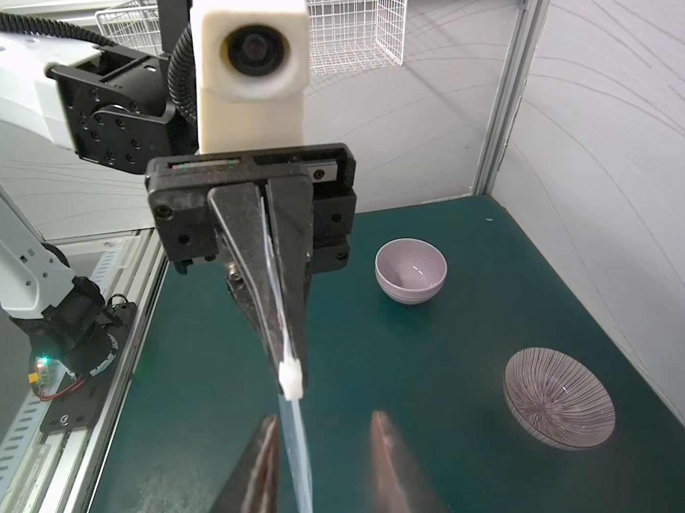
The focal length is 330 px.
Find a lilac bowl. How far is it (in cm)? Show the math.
Position in the image: (409, 260)
Endpoints: (375, 271), (446, 271)
Apparent span = 446 − 375 = 71 px
Physical span ≈ 12.4 cm
Distance from the camera = focal length × physical span / apparent span = 330 × 12.4 / 71 = 57.6 cm
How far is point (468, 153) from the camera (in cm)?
73.5
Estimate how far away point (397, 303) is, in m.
0.57
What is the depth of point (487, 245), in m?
0.67
